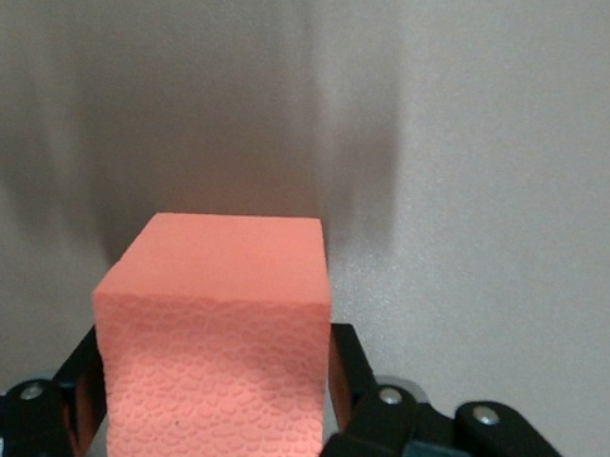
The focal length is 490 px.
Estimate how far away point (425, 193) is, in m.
0.169
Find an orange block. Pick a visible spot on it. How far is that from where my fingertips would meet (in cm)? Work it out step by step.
Where the fingertips would meet: pixel (224, 358), depth ≈ 16.4 cm
Orange block: pixel (214, 306), depth ≈ 12.2 cm
Forward = object depth - fingertip depth = 12.2 - 16.4 = -4.2 cm
Right of the fingertips ≈ 0.0 cm
Down from the fingertips ≈ -2.9 cm
Straight-line distance = √(forward² + right² + down²) = √((-4.2)² + 0.0² + (-2.9)²) = 5.1 cm
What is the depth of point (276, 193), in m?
0.173
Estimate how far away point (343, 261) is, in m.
0.177
